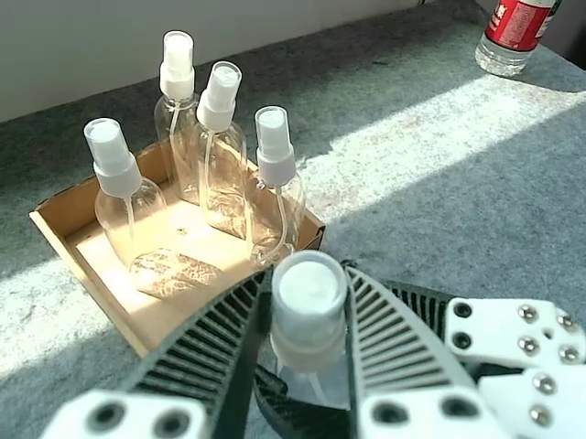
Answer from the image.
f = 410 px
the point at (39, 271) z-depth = 31 cm
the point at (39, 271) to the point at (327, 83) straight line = 35 cm
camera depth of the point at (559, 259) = 36 cm
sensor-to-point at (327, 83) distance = 49 cm
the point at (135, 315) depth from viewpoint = 30 cm
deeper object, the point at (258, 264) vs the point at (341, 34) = The point at (341, 34)
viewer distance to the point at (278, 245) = 30 cm
